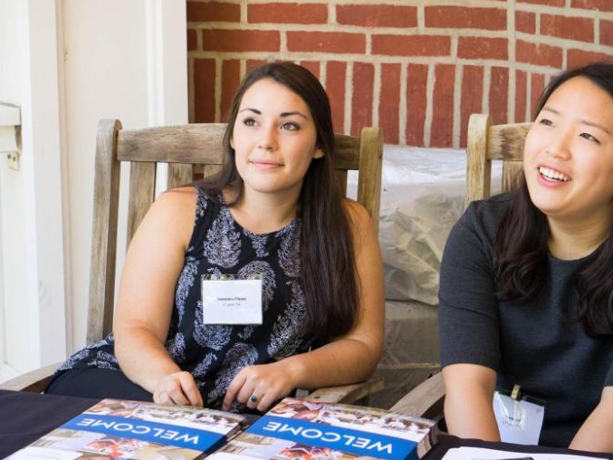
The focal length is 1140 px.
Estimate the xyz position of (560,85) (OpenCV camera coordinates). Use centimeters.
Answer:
(43, -25, 195)

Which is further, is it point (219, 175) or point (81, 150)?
point (81, 150)

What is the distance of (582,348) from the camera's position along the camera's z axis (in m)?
1.95

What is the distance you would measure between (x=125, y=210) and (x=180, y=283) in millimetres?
918

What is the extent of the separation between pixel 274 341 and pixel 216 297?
6.0 inches

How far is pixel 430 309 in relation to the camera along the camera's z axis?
9.43 feet

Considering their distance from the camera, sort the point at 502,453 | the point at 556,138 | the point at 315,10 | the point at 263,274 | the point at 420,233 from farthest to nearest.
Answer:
the point at 315,10
the point at 420,233
the point at 263,274
the point at 556,138
the point at 502,453

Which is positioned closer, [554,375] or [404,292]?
[554,375]

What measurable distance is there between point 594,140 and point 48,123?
1600 millimetres

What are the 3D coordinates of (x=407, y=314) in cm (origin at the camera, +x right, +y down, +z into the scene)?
(25, 21, 285)

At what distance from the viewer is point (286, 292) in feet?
7.33

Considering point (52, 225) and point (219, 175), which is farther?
point (52, 225)

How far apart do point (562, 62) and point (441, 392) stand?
4.29 ft

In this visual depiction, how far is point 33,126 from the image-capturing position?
2.97 metres

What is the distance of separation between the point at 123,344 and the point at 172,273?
0.57ft

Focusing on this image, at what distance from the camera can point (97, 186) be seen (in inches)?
94.2

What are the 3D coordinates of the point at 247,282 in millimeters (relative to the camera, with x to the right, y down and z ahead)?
(-112, 101, 2167)

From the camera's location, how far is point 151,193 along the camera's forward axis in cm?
241

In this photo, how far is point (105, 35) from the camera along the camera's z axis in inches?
120

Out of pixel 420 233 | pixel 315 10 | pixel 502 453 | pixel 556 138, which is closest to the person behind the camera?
pixel 502 453

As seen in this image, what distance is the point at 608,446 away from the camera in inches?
72.5

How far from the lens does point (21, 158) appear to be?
3.04 meters

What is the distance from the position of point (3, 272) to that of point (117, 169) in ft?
3.35
